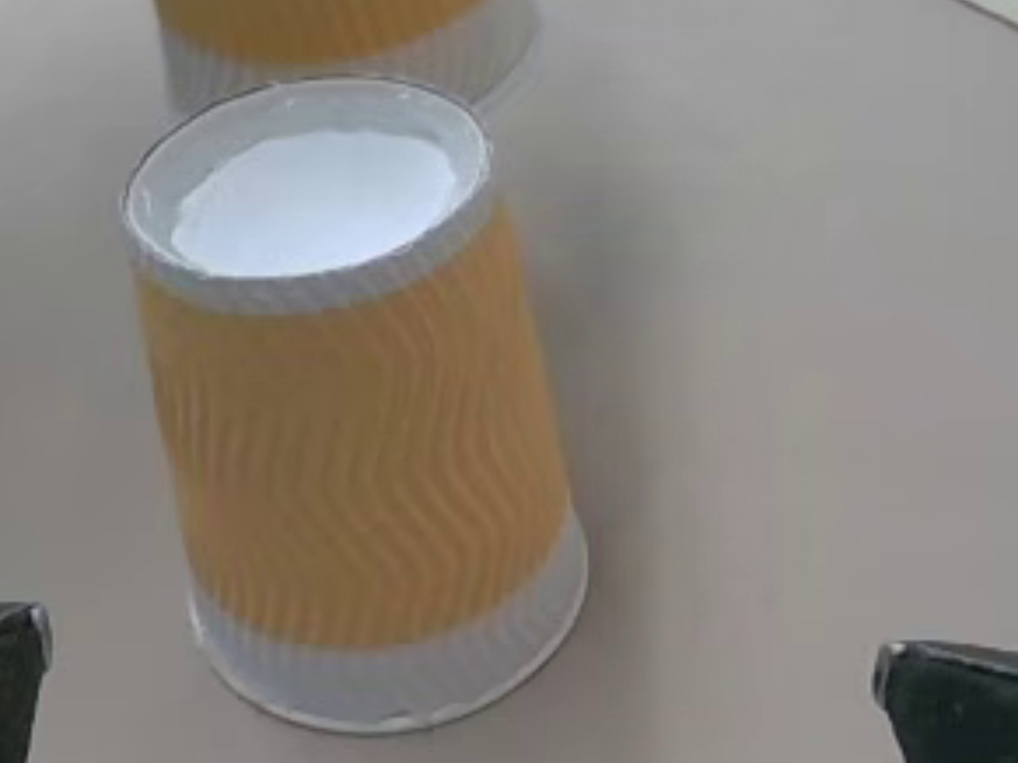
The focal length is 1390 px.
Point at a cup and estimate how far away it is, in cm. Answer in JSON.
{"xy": [344, 344], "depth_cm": 18.2}
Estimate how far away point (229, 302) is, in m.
0.18
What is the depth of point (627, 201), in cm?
33.3
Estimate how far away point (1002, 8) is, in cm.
37.0
